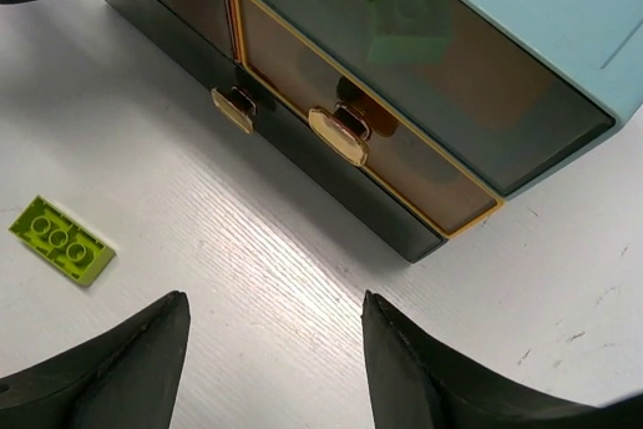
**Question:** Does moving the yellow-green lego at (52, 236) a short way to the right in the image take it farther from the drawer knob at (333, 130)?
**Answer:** No.

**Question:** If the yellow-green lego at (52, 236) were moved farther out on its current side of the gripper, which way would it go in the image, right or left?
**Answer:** Left.

